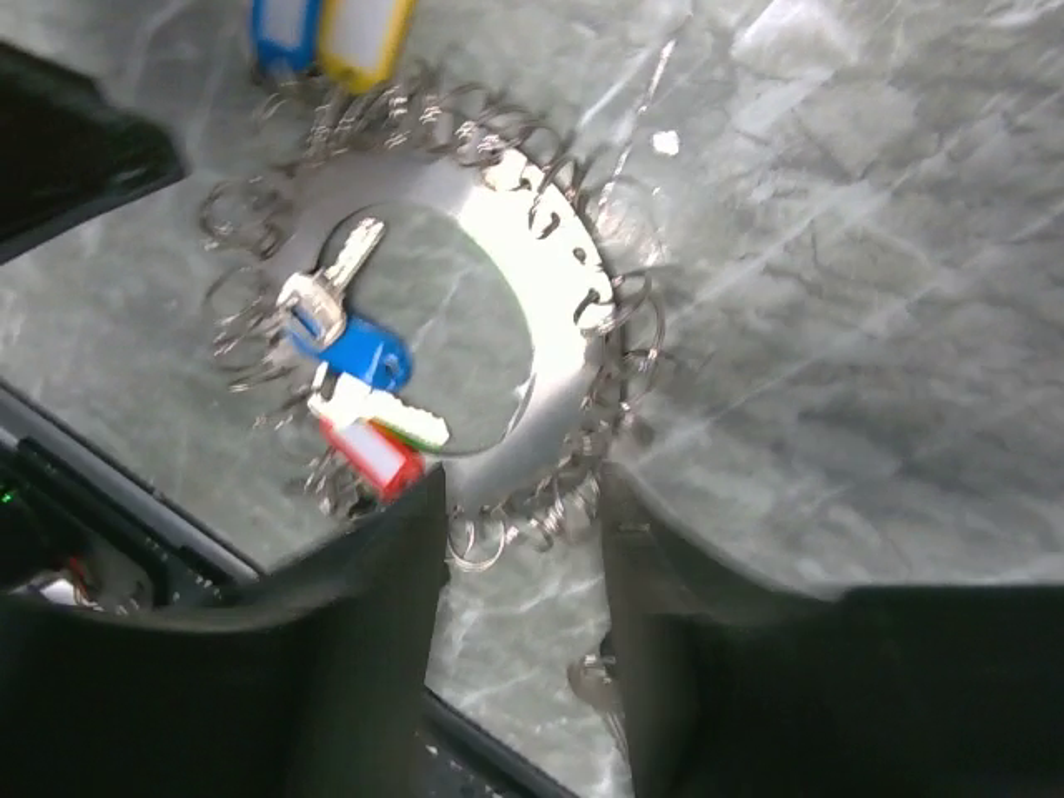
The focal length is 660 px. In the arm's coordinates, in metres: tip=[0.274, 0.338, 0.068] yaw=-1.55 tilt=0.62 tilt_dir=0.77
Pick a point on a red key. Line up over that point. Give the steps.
Red key: pixel (374, 453)
Going straight down, the gripper lands at: (607, 390)
Error right in the picture ≈ -0.086 m
Error up in the picture ≈ -0.039 m
Picture right, in the arm's axes = (cos(yaw), sin(yaw)) = (cos(-1.55), sin(-1.55)) = (0.021, -1.000)
Picture up, in the arm's axes = (-sin(yaw), cos(yaw)) = (1.000, 0.021)
Move = error right × picture right + error up × picture up = -0.086 × (0.021, -1.000) + (-0.039) × (1.000, 0.021) = (-0.041, 0.085) m
Goal = tip + move = (0.274, 0.338) + (-0.041, 0.085) = (0.233, 0.423) m
Length of the move = √((-0.041)² + 0.085²) = 0.094 m
Lined up to begin with (within 0.02 m)? 0.094 ≥ 0.02, so no
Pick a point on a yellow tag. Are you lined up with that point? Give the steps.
Yellow tag: pixel (363, 32)
Going straight down, the gripper lands at: (607, 390)
Error right in the picture ≈ -0.073 m
Error up in the picture ≈ 0.096 m
Picture right, in the arm's axes = (cos(yaw), sin(yaw)) = (cos(-1.55), sin(-1.55)) = (0.021, -1.000)
Picture up, in the arm's axes = (-sin(yaw), cos(yaw)) = (1.000, 0.021)
Move = error right × picture right + error up × picture up = -0.073 × (0.021, -1.000) + 0.096 × (1.000, 0.021) = (0.094, 0.075) m
Goal = tip + move = (0.274, 0.338) + (0.094, 0.075) = (0.368, 0.413) m
Length of the move = √(0.094² + 0.075²) = 0.120 m
Lined up (within 0.02 m)? 0.120 ≥ 0.02, so no
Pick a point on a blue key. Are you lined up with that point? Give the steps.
Blue key: pixel (368, 353)
Going straight down, the gripper lands at: (607, 390)
Error right in the picture ≈ -0.084 m
Error up in the picture ≈ 0.000 m
Picture right, in the arm's axes = (cos(yaw), sin(yaw)) = (cos(-1.55), sin(-1.55)) = (0.021, -1.000)
Picture up, in the arm's axes = (-sin(yaw), cos(yaw)) = (1.000, 0.021)
Move = error right × picture right + error up × picture up = -0.084 × (0.021, -1.000) + 0.000 × (1.000, 0.021) = (-0.002, 0.084) m
Goal = tip + move = (0.274, 0.338) + (-0.002, 0.084) = (0.272, 0.422) m
Length of the move = √((-0.002)² + 0.084²) = 0.084 m
Lined up (within 0.02 m)? 0.084 ≥ 0.02, so no
